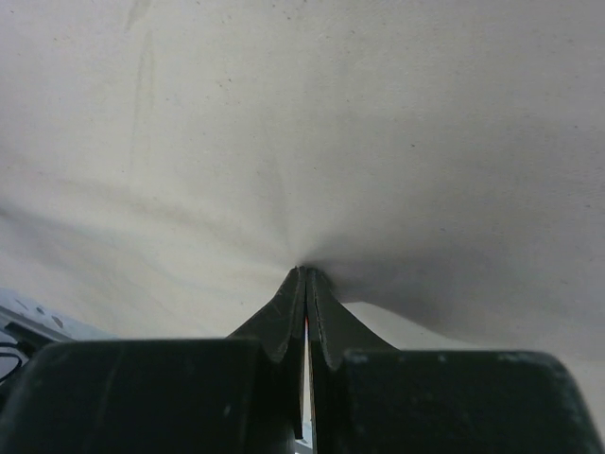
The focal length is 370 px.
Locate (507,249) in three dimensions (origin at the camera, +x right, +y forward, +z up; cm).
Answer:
(5.6, 10.4, -0.5)

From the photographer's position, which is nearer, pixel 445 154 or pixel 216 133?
pixel 445 154

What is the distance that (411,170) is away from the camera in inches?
4.06

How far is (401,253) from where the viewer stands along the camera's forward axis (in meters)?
0.122

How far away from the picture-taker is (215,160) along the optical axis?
135 mm

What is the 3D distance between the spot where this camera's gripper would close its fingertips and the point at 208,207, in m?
0.050

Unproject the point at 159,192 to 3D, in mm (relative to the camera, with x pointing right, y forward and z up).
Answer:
(-66, 162, 18)

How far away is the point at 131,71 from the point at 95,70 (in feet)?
0.062

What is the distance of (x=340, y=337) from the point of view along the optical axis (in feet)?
0.263

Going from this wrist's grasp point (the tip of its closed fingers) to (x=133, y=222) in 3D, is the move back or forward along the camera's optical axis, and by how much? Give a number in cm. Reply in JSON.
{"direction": "forward", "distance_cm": 3.9}

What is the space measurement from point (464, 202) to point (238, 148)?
0.243 feet

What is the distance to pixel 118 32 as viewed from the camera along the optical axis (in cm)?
11.9

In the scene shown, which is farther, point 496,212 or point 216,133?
point 216,133

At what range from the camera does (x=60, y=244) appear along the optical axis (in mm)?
251

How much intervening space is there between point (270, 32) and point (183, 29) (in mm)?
29

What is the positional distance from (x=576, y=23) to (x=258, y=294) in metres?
0.147

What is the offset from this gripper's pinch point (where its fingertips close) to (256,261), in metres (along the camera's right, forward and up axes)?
(-0.022, 0.012, 0.006)

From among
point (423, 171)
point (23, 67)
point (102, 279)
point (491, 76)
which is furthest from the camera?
point (102, 279)

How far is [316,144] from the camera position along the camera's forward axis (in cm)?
11.1

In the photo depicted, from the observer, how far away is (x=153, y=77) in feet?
0.405

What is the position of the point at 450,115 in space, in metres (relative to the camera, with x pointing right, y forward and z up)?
(0.034, 0.090, 0.028)

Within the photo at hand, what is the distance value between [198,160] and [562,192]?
11.6 centimetres

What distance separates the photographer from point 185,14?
0.342 feet

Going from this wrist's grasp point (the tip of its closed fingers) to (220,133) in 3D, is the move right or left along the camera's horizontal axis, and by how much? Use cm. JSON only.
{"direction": "left", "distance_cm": 2.9}

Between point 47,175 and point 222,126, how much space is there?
0.137 meters

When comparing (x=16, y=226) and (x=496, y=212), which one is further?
(x=16, y=226)

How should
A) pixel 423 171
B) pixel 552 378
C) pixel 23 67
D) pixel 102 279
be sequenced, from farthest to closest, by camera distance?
pixel 102 279
pixel 23 67
pixel 423 171
pixel 552 378
